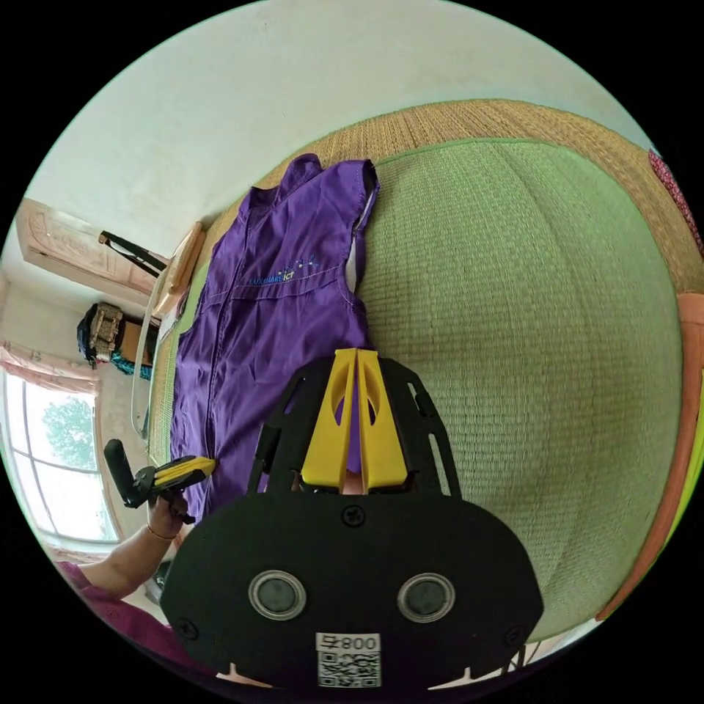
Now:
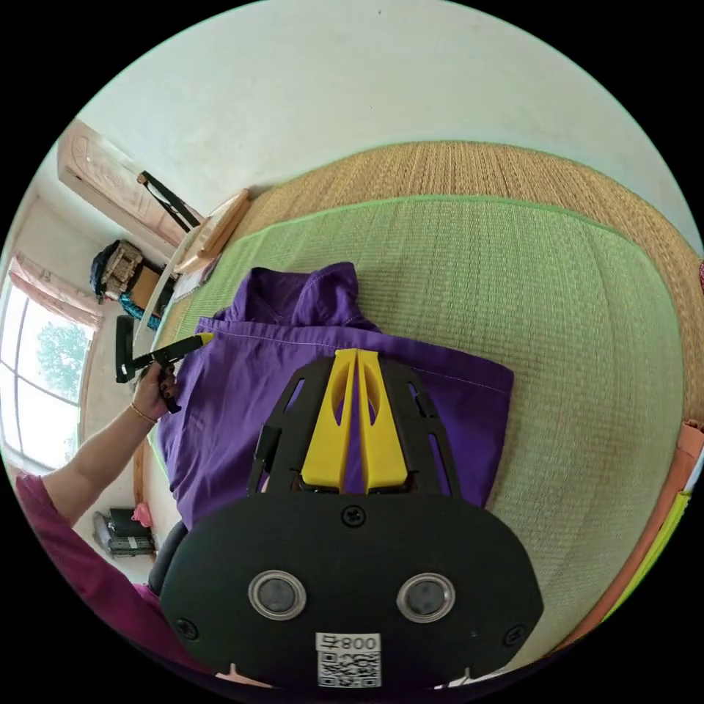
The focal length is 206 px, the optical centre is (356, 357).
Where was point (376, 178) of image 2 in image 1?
hidden
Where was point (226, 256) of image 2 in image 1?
[194, 286]
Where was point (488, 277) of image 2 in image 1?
[402, 219]
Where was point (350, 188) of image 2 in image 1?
hidden
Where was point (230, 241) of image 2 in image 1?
[195, 272]
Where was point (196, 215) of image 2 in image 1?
[161, 259]
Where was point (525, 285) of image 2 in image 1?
[439, 213]
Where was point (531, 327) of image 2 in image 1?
[452, 245]
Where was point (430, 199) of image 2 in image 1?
hidden
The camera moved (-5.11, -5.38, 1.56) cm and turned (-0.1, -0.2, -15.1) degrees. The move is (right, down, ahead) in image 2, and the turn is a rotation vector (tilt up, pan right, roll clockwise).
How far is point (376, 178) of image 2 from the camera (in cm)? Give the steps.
Same point in image 1: hidden, so can't triangulate
Depth ≈ 32.2 cm
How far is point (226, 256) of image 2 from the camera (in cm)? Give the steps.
Same point in image 1: (194, 286)
Lens distortion: too large to triangulate
Depth ≈ 51.2 cm
